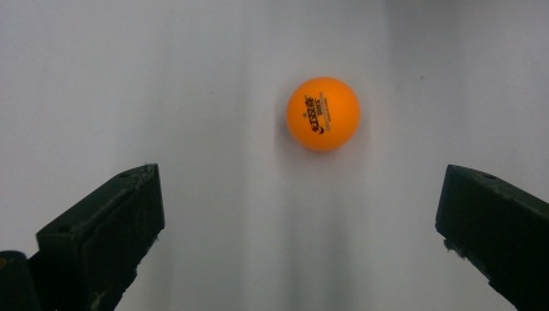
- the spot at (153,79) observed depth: 20.9cm
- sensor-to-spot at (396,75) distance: 17.8cm
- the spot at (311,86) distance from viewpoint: 14.6cm
